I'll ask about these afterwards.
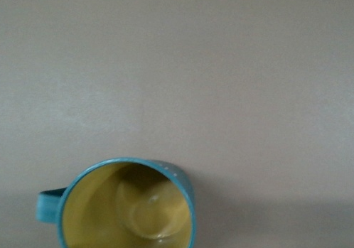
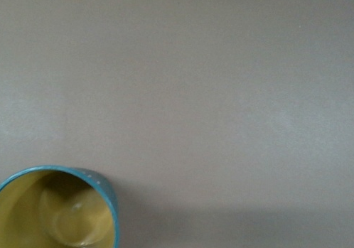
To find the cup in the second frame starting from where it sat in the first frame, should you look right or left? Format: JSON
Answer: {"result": "left"}
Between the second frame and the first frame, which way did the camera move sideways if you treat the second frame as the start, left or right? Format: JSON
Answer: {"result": "left"}
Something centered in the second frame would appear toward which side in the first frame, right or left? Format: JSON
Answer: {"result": "right"}
